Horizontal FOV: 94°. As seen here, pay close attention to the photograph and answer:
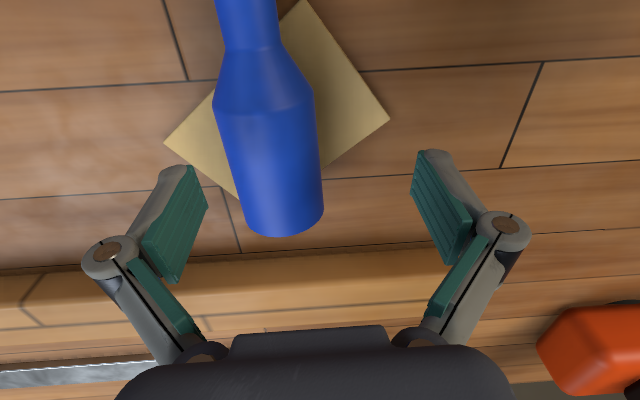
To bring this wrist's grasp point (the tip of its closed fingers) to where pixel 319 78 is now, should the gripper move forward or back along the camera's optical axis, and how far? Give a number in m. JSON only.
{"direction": "forward", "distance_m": 0.046}

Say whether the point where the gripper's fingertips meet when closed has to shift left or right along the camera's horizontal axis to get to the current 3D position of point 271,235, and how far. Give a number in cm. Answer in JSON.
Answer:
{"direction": "left", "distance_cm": 2.5}

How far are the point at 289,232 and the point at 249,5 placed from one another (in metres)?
0.120

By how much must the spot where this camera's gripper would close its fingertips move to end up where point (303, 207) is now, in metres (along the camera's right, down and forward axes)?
(-0.004, 0.014, 0.045)

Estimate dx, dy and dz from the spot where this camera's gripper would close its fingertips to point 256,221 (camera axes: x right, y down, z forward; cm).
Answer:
(-3.4, 2.3, 4.9)

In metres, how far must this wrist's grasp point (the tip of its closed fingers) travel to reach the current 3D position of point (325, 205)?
0.117

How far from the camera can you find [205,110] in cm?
19.1

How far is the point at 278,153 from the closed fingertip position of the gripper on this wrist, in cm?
2.9

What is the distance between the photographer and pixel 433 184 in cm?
11.4

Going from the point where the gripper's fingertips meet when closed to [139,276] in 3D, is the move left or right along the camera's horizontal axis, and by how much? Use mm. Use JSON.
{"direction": "left", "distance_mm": 46}

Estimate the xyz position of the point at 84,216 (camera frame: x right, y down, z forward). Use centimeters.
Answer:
(-19.4, 1.4, 24.5)

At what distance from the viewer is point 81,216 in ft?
0.804

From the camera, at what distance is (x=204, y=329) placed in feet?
0.967

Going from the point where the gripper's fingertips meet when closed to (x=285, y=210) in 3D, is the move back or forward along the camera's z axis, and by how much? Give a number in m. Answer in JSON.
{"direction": "forward", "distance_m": 0.040}

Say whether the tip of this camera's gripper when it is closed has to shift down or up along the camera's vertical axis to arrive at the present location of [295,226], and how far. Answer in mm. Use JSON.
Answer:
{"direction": "down", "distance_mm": 26}

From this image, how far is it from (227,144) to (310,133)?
0.148 ft

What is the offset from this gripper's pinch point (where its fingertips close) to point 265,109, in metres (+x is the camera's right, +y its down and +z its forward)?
(-0.020, -0.033, 0.005)

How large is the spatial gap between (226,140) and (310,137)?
0.147ft

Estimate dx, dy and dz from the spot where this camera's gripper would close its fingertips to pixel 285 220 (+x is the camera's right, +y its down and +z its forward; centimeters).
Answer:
(-1.5, 2.2, 4.5)

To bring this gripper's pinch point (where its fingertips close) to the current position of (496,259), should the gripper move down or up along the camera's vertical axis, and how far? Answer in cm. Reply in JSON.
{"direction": "down", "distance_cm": 2.8}
